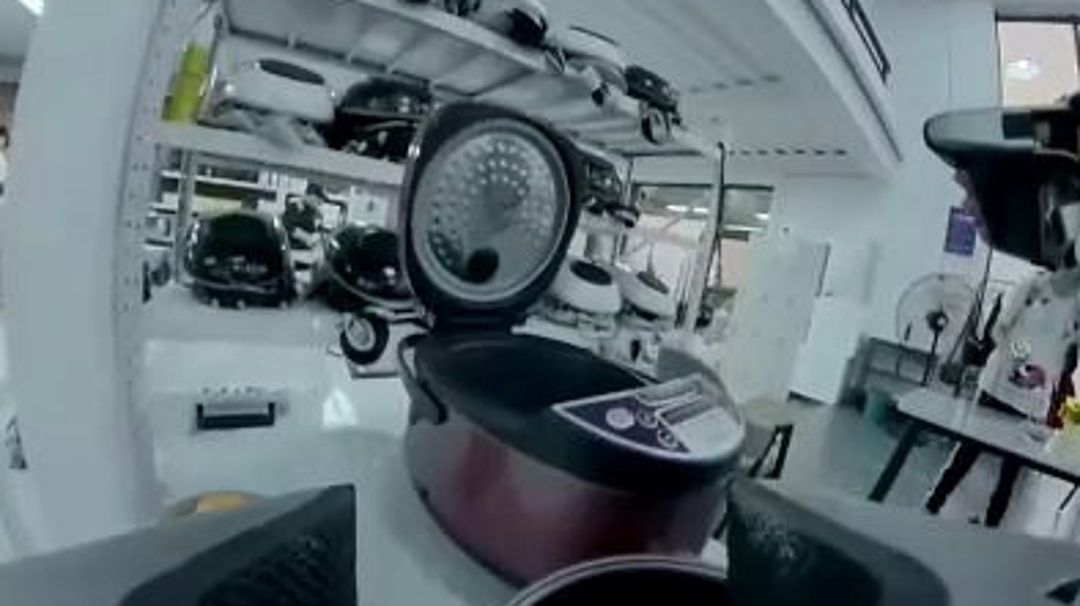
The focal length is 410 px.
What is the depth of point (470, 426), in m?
0.319
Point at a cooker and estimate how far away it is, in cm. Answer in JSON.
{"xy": [552, 456], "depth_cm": 27.3}
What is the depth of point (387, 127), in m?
0.946
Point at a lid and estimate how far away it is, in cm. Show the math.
Location: (497, 185)
Endpoints: (492, 105), (492, 324)
Span in pixels = 324 − 105 = 219 px
True span ≈ 28.3 cm
Distance = focal length × true span ÷ span in pixels = 410 × 28.3 ÷ 219 = 53.0 cm
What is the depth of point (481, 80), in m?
1.420
